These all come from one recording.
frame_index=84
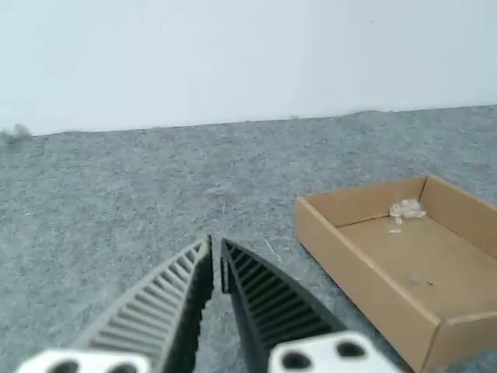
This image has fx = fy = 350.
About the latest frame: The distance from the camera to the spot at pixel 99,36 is 0.463 meters.
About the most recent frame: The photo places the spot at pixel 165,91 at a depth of 0.529 meters.
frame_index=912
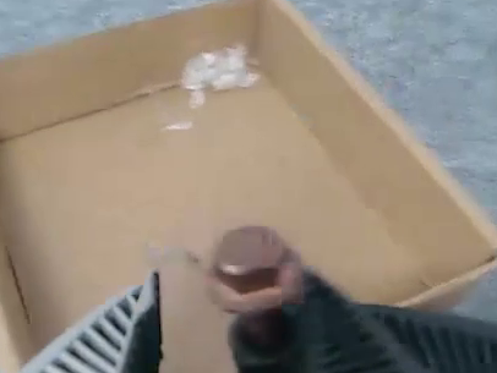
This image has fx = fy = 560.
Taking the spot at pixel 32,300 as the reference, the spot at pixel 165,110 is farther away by 0.066 meters.
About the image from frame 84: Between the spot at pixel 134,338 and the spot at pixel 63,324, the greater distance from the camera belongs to the spot at pixel 63,324.
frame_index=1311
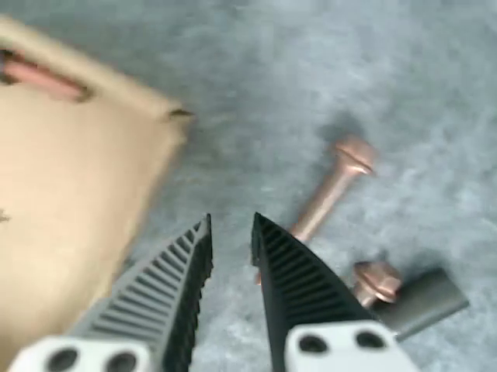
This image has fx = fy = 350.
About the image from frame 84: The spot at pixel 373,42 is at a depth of 0.530 meters.
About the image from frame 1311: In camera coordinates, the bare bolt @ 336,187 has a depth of 0.144 meters.
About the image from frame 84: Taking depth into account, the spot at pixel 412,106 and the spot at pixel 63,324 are 0.613 meters apart.
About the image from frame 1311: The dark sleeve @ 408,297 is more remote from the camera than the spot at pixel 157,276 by 0.058 meters.
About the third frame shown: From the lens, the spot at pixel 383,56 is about 0.140 meters away.
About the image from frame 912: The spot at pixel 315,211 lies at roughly 0.243 meters from the camera.
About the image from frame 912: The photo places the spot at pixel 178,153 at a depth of 0.254 meters.
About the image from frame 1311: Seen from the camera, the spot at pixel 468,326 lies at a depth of 0.162 meters.
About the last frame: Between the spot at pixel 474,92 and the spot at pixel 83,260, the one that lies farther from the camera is the spot at pixel 83,260.
